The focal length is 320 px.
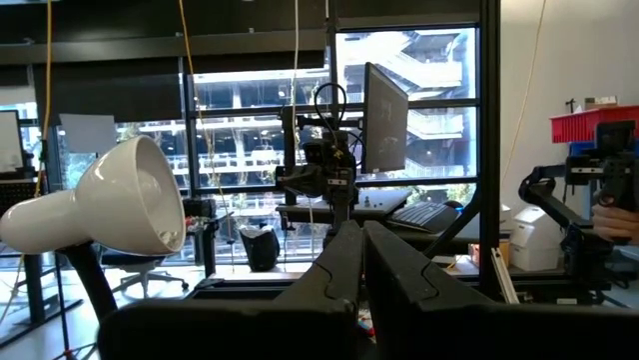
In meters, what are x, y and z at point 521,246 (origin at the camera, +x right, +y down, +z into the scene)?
(1.905, 0.604, 3.068)

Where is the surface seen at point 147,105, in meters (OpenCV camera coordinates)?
(-1.787, -0.791, 3.275)

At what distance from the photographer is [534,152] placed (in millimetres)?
3109

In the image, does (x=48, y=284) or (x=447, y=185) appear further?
(x=447, y=185)

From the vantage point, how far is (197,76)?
3.300 m

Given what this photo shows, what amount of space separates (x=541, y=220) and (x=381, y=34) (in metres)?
2.399

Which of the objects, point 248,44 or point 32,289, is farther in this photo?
point 248,44

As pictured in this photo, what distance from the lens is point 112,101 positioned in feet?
10.674

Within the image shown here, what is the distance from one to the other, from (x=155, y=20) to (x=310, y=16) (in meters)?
1.507

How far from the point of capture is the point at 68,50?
3.118m

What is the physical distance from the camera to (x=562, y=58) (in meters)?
2.989

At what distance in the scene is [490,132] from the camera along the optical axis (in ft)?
2.415

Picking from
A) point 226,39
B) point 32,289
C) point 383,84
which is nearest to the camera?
point 383,84

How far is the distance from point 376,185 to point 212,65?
2.098 metres

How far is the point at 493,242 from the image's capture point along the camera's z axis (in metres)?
0.763

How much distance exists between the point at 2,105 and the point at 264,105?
256.8 cm

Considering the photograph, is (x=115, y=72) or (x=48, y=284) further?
(x=115, y=72)

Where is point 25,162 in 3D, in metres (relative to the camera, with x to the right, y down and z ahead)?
(-2.852, -0.199, 3.071)

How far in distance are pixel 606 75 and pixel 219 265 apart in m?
4.182

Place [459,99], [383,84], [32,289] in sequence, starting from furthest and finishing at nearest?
1. [459,99]
2. [32,289]
3. [383,84]

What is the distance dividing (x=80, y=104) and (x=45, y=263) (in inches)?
63.35

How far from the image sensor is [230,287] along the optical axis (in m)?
0.832

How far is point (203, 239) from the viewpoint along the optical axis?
7.447 ft
